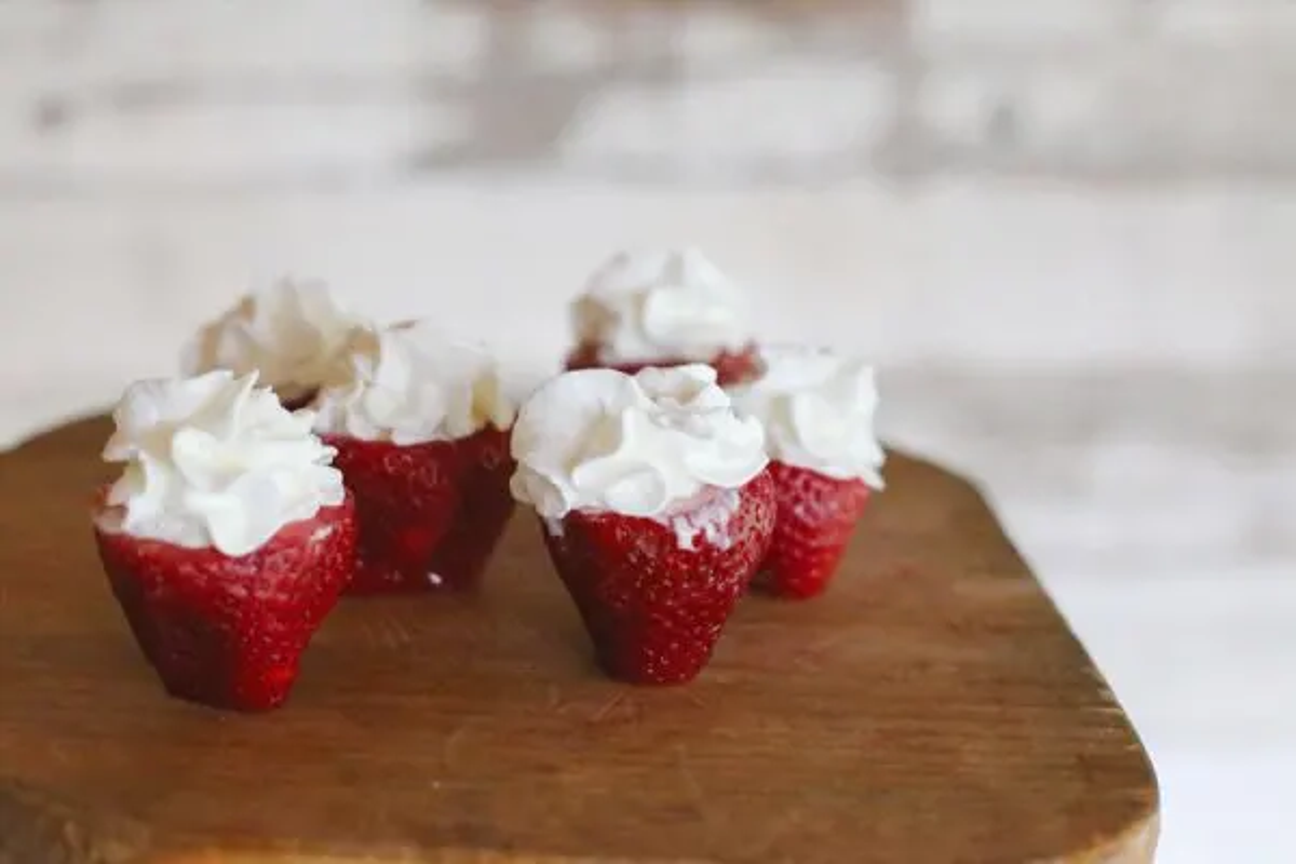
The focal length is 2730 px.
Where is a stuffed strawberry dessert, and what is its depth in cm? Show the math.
Pixel: (221, 536)
Endpoints: (199, 376), (247, 709)
Apparent size = √((247 - 199)² + (709 - 376)²) = 336 px
Physical size ≈ 5.1 cm
Distance = focal length · physical size / apparent size = 2730 · 5.1 / 336 = 41.4 cm
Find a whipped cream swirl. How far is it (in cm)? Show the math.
Pixel: (631, 441)
Endpoints: (513, 452), (761, 430)
Apparent size = √((761 - 513)² + (452 - 430)²) = 249 px
Physical size ≈ 3.9 cm
Distance = focal length · physical size / apparent size = 2730 · 3.9 / 249 = 42.8 cm
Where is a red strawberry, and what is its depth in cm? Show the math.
Pixel: (232, 608)
Endpoints: (132, 629), (348, 577)
Apparent size = √((348 - 132)² + (629 - 577)²) = 222 px
Physical size ≈ 3.3 cm
Distance = focal length · physical size / apparent size = 2730 · 3.3 / 222 = 40.6 cm
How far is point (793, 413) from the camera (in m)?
0.47
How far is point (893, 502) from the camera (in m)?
0.54
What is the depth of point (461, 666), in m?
0.43
